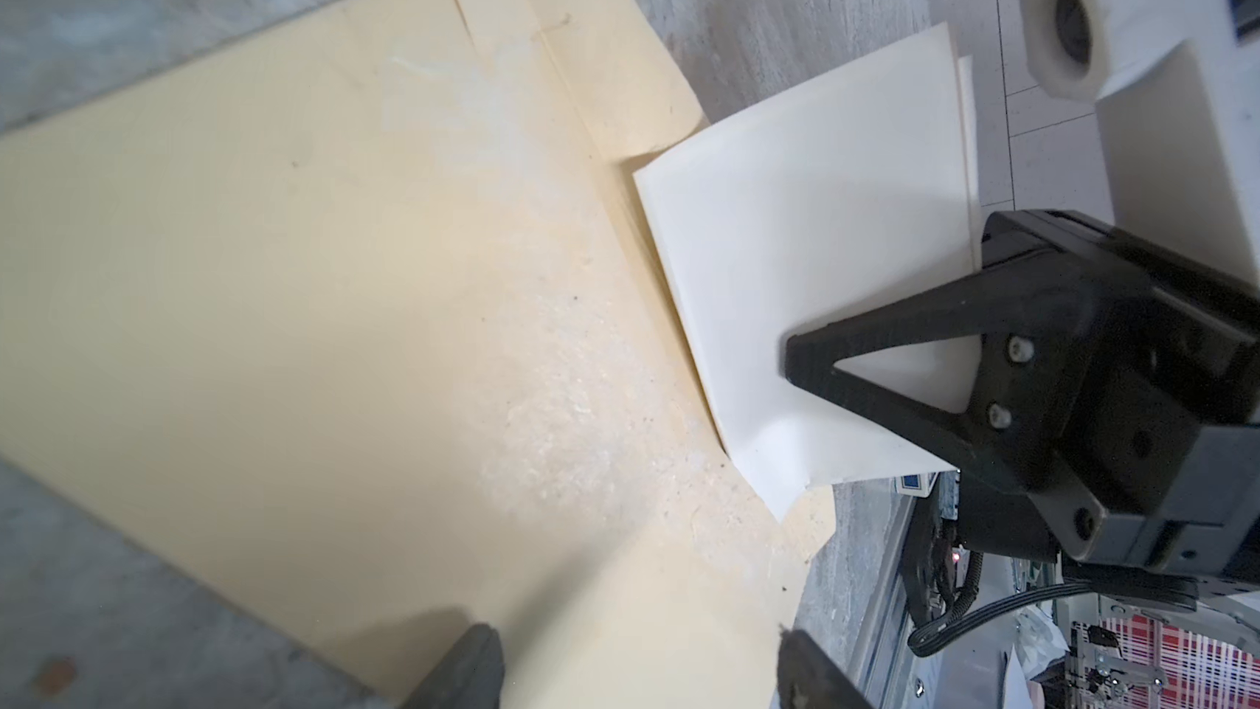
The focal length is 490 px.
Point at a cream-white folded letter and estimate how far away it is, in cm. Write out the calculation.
Position in the image: (800, 240)
Endpoints: (685, 333), (979, 235)
Span in pixels = √((979 - 685)² + (333 - 235)²) = 310 px
Physical span ≈ 8.8 cm
Depth = focal length × physical span / span in pixels = 490 × 8.8 / 310 = 13.9 cm
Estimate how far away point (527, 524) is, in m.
0.11
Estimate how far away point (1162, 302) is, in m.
0.12
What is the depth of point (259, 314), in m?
0.07
